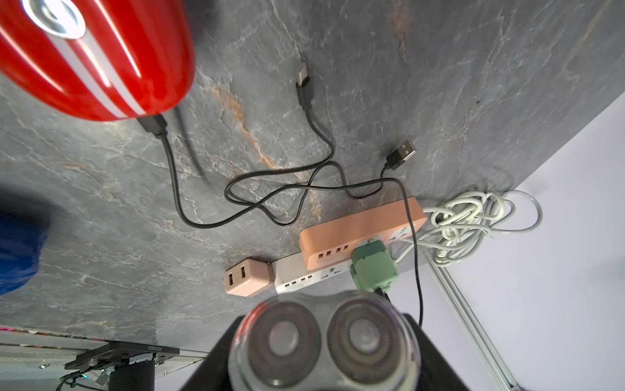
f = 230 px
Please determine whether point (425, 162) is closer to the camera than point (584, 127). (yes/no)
Yes
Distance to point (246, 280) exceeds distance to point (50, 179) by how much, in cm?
14.0 cm
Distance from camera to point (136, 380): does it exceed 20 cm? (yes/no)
Yes
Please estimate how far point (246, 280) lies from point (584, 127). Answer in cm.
54.1 cm
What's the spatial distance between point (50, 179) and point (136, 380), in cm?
41.3 cm
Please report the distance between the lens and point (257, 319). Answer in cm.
6.6 cm
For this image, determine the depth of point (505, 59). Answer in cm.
17.3 cm
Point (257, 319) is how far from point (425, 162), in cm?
23.8 cm
